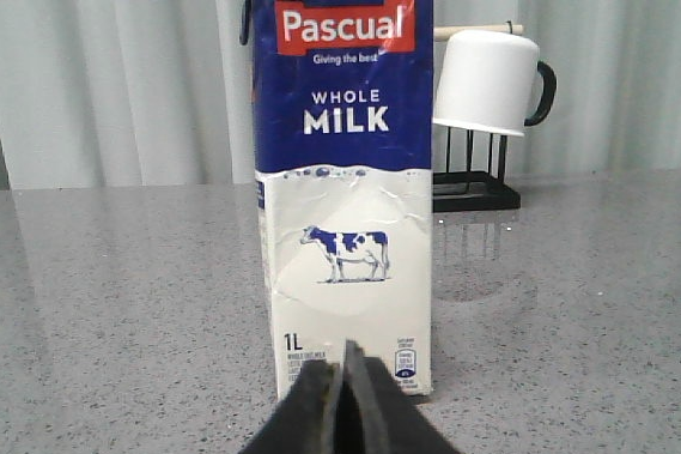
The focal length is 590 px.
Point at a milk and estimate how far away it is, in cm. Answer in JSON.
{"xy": [344, 72], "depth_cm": 23.9}
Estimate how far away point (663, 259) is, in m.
0.470
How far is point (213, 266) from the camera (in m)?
0.483
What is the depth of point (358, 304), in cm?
26.5
